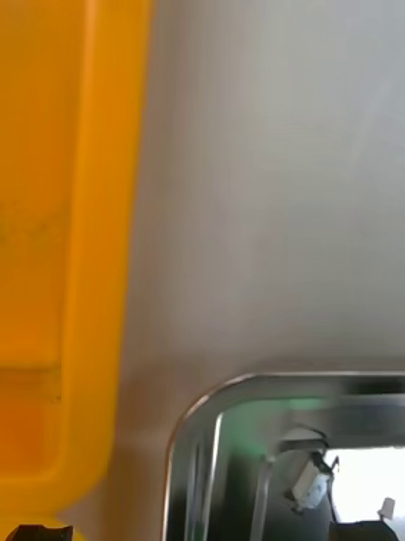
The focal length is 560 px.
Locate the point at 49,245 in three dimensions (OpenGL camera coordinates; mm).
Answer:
(-61, 10, -224)

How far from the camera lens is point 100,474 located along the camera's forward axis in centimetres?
18.4

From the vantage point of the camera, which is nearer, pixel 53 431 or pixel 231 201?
pixel 53 431

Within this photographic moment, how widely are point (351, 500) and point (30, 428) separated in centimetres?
17.9

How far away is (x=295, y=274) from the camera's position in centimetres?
25.1

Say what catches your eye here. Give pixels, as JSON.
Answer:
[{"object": "tray", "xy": [199, 437]}]

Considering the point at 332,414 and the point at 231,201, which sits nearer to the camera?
the point at 231,201

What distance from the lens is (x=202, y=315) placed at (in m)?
0.249

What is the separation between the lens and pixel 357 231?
25.0 centimetres

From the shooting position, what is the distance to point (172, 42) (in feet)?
0.697

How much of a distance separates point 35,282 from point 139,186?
5.7 cm

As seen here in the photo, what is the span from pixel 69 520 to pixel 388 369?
17.2 cm

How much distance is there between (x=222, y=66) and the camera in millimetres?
218

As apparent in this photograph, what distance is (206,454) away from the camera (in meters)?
0.267

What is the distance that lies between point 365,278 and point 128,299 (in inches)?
4.26

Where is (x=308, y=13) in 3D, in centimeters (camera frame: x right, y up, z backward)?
(4.1, 9.9, -21.7)

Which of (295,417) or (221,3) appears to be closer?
(221,3)

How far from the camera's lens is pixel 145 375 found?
254 millimetres
